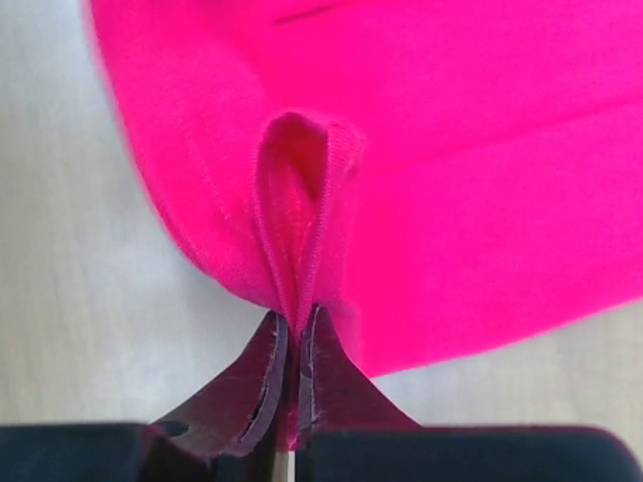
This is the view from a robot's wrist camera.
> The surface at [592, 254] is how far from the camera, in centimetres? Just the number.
26.2
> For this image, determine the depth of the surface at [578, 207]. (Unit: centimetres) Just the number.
25.8
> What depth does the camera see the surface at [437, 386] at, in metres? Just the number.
0.271
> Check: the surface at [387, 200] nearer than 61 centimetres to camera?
Yep.
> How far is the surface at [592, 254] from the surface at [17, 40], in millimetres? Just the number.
278
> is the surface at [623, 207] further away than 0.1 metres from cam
Yep.
